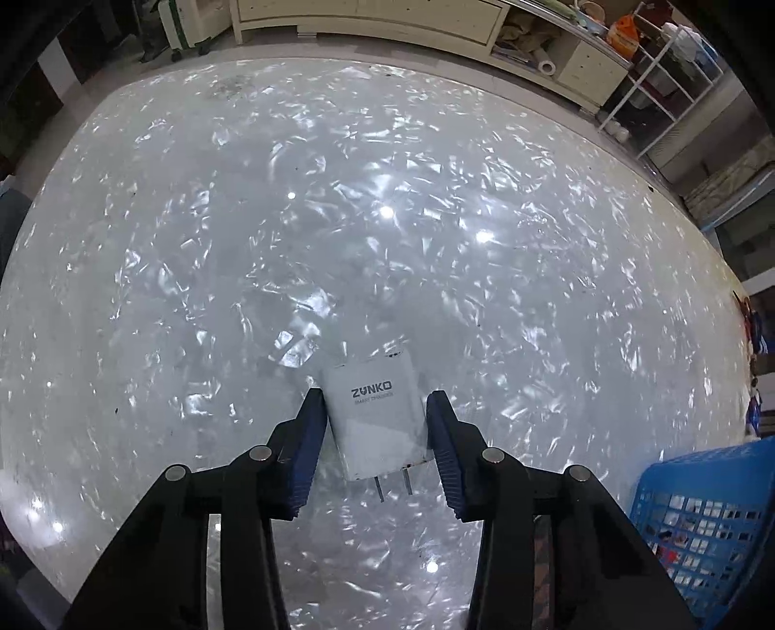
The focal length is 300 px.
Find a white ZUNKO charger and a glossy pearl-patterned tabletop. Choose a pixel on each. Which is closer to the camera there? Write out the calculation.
White ZUNKO charger: pixel (375, 416), depth ≈ 9.7 cm
Glossy pearl-patterned tabletop: pixel (338, 218), depth ≈ 15.4 cm
Depths: 9.7 < 15.4
Answer: white ZUNKO charger
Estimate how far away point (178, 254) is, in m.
0.14
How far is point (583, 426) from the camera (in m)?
0.14
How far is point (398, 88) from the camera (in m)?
0.19
